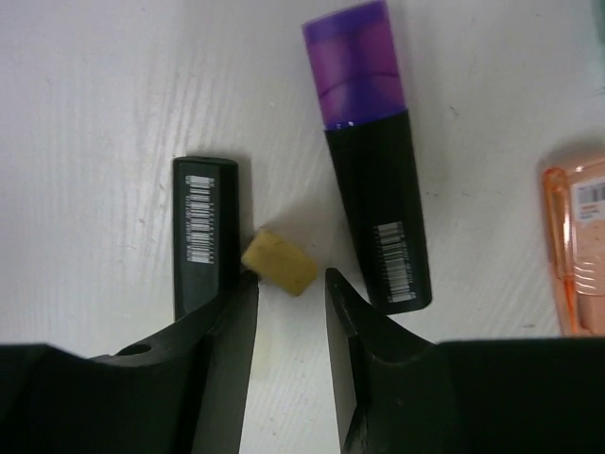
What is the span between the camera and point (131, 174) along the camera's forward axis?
0.473 ft

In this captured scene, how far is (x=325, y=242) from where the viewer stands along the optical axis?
0.146m

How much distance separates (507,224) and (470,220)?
0.013 metres

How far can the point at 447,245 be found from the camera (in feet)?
0.465

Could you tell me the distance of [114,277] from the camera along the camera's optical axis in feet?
0.532

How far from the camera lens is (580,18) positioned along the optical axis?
0.111 meters

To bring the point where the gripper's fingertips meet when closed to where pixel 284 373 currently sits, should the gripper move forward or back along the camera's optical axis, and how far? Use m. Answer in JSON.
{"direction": "forward", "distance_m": 0.023}

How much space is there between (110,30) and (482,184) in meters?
0.140

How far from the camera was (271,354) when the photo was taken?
16.9 centimetres

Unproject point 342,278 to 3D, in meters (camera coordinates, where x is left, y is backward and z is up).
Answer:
(-0.013, -0.129, -0.017)

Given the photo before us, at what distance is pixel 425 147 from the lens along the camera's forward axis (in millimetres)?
129

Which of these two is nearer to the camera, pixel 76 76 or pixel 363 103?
pixel 363 103

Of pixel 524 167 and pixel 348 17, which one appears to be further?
pixel 524 167

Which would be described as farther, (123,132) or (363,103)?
(123,132)

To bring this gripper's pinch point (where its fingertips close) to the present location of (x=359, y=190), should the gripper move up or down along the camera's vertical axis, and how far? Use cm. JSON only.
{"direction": "up", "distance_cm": 3.2}

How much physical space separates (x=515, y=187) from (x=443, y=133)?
0.107 ft

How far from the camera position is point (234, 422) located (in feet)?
0.328

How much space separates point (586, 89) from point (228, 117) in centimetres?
11.8

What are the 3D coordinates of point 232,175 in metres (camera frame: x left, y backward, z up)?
(0.026, -0.134, 0.019)

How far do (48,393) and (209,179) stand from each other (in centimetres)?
10.3

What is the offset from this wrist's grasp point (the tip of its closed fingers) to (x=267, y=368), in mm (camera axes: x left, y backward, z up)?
(12, -23, -45)

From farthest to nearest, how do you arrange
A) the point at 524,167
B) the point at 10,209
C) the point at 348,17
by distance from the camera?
1. the point at 10,209
2. the point at 524,167
3. the point at 348,17

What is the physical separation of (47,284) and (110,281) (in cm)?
3.1

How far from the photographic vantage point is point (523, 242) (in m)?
0.138

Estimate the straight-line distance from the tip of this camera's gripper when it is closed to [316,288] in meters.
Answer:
0.012

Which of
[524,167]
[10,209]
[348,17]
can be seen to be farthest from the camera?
[10,209]

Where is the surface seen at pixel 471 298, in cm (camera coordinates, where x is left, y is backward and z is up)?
(-6.7, -14.9, -2.7)
